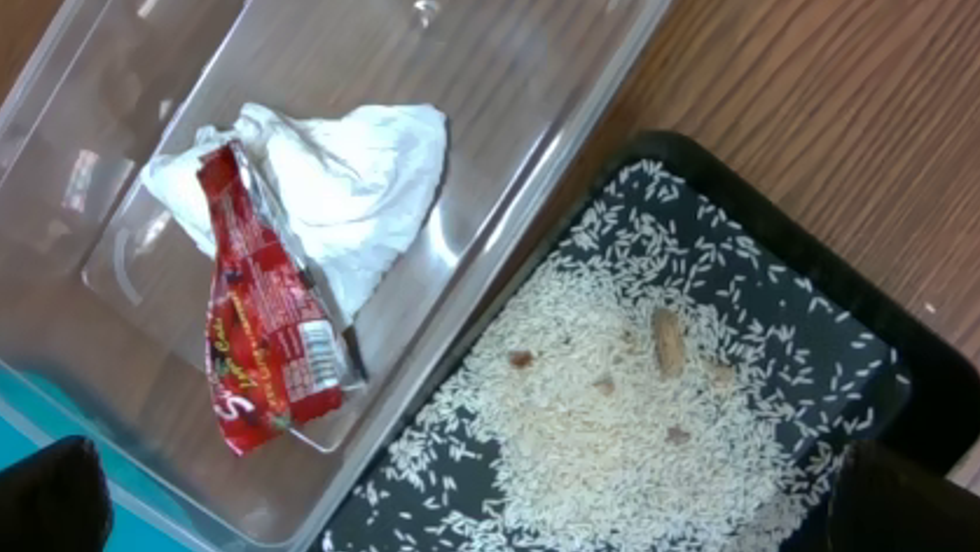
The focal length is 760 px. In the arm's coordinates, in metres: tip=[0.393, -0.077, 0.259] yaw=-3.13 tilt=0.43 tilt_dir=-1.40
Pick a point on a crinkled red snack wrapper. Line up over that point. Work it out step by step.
Crinkled red snack wrapper: at (277, 359)
Going straight down, the gripper lands at: (509, 275)
Gap right in the picture ≈ -0.103 m
Gap up in the picture ≈ -0.037 m
Picture right, in the arm's axes = (cos(yaw), sin(yaw)) = (cos(-3.13), sin(-3.13)) = (-1.000, -0.012)
Picture up, in the arm's axes = (-sin(yaw), cos(yaw)) = (0.012, -1.000)
Move = gap right × picture right + gap up × picture up = -0.103 × (-1.000, -0.012) + (-0.037) × (0.012, -1.000) = (0.103, 0.038) m
Goal = tip + move = (0.393, -0.077) + (0.103, 0.038) = (0.496, -0.039) m
Length of the move = √(0.103² + 0.038²) = 0.110 m
Lined up to begin with (within 0.02 m)? 0.110 ≥ 0.02, so no
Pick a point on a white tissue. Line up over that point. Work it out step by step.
White tissue: at (349, 169)
Going straight down, the gripper lands at: (509, 275)
Gap right in the picture ≈ -0.072 m
Gap up in the picture ≈ 0.049 m
Picture right, in the arm's axes = (cos(yaw), sin(yaw)) = (cos(-3.13), sin(-3.13)) = (-1.000, -0.012)
Picture up, in the arm's axes = (-sin(yaw), cos(yaw)) = (0.012, -1.000)
Move = gap right × picture right + gap up × picture up = -0.072 × (-1.000, -0.012) + 0.049 × (0.012, -1.000) = (0.073, -0.048) m
Goal = tip + move = (0.393, -0.077) + (0.073, -0.048) = (0.466, -0.125) m
Length of the move = √(0.073² + (-0.048)²) = 0.087 m
Lined up to begin with (within 0.02 m)? 0.087 ≥ 0.02, so no
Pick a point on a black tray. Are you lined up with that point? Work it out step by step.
Black tray: at (932, 403)
Going straight down, the gripper lands at: (509, 275)
Gap right in the picture ≈ 0.185 m
Gap up in the picture ≈ -0.052 m
Picture right, in the arm's axes = (cos(yaw), sin(yaw)) = (cos(-3.13), sin(-3.13)) = (-1.000, -0.012)
Picture up, in the arm's axes = (-sin(yaw), cos(yaw)) = (0.012, -1.000)
Move = gap right × picture right + gap up × picture up = 0.185 × (-1.000, -0.012) + (-0.052) × (0.012, -1.000) = (-0.186, 0.050) m
Goal = tip + move = (0.393, -0.077) + (-0.186, 0.050) = (0.207, -0.027) m
Length of the move = √((-0.186)² + 0.050²) = 0.193 m
Lined up (within 0.02 m)? 0.193 ≥ 0.02, so no
